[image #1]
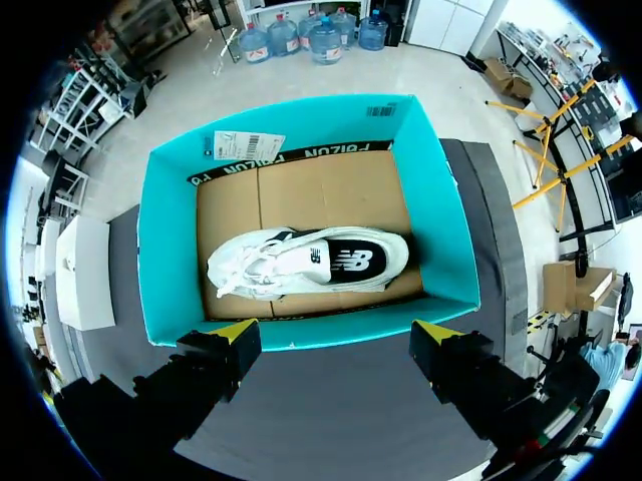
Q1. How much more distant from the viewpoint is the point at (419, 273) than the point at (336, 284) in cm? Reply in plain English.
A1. Roughly 8.5 centimetres.

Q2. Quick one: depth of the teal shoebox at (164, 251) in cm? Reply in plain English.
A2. It's roughly 24.3 centimetres from the lens.

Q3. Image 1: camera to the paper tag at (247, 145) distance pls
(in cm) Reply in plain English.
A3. The camera is 28.1 centimetres from the paper tag at (247, 145).

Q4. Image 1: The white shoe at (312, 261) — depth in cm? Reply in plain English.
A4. Estimated at 24.4 centimetres.

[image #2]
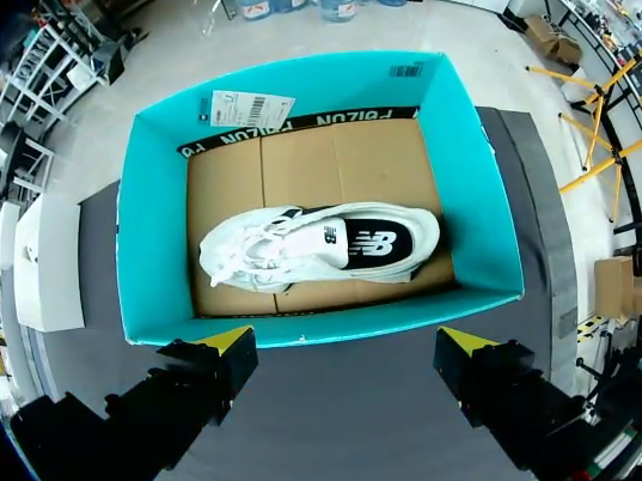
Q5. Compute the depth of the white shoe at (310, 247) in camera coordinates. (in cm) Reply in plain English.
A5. Approximately 25.3 centimetres.

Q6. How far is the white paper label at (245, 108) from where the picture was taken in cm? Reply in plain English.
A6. Roughly 29.2 centimetres.

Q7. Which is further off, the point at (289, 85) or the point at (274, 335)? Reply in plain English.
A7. The point at (289, 85) is farther.

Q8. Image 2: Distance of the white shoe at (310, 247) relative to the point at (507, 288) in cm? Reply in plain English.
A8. 20.3 centimetres or so.

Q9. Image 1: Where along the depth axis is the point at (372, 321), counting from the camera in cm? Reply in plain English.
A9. Close to 22.9 centimetres.

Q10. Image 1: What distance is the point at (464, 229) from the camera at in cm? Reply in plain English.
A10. Estimated at 19.6 centimetres.

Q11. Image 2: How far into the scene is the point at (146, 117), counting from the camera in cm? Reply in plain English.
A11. 25.1 centimetres, roughly.

